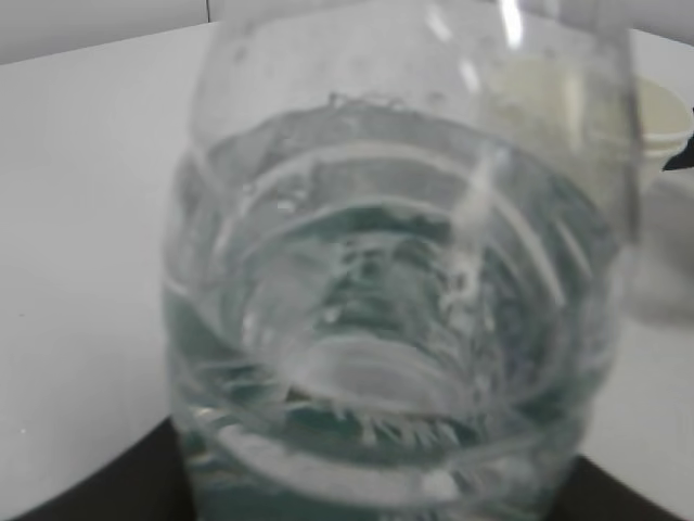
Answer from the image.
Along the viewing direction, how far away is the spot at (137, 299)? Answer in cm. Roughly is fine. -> Approximately 21cm.
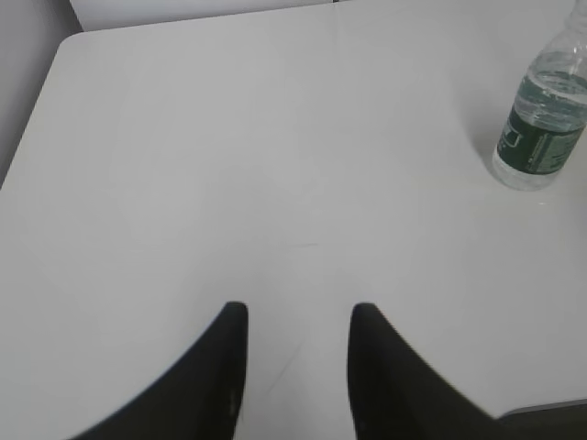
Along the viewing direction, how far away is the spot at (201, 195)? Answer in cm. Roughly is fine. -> Approximately 47cm.
